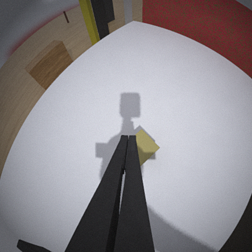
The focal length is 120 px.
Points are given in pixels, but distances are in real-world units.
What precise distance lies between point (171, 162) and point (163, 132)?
56mm

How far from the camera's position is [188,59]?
265 mm

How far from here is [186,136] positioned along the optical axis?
7.88 inches

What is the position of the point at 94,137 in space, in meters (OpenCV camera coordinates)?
(-0.059, 0.021, 0.217)

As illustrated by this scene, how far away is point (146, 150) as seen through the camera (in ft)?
0.535

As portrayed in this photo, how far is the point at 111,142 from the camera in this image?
0.693 feet

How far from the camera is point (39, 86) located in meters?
1.178

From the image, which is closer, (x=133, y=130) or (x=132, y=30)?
(x=133, y=130)

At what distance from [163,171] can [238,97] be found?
28.8 centimetres

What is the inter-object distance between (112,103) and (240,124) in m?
0.304

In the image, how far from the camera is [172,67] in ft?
0.839

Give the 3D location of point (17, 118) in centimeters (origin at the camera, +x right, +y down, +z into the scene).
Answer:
(-138.8, -9.4, 107.7)

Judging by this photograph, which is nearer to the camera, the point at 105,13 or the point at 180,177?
the point at 180,177

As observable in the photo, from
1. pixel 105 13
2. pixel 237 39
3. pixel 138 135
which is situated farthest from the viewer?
pixel 105 13

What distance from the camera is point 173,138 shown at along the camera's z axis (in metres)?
0.202

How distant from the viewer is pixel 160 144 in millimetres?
201

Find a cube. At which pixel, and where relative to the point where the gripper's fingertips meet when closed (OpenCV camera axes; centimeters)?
(145, 146), offset (2.5, 1.8, 5.4)

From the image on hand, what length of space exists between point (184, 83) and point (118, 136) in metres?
0.187
